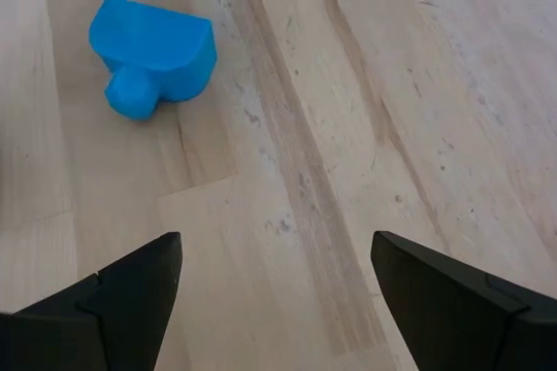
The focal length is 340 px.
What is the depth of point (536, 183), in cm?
17.8
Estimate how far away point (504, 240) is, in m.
0.170
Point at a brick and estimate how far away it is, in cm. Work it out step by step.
Location: (152, 56)
Edge pixels: (94, 51), (209, 78)
Span in pixels = √((209 - 94)² + (78 - 51)²) = 118 px
Real span ≈ 6.2 cm
Depth = focal length × real span / span in pixels = 340 × 6.2 / 118 = 17.9 cm
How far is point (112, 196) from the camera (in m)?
0.186
